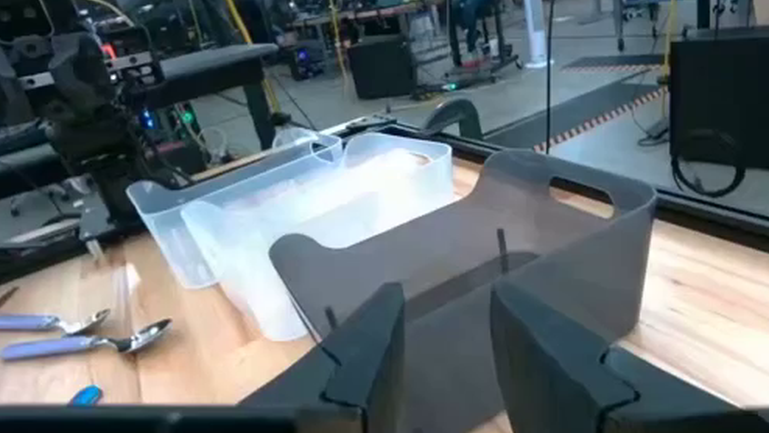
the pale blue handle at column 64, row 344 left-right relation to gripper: Left
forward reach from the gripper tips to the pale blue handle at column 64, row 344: 9 inches
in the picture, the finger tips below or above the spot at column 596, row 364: Above
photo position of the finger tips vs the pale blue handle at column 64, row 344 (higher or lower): Higher
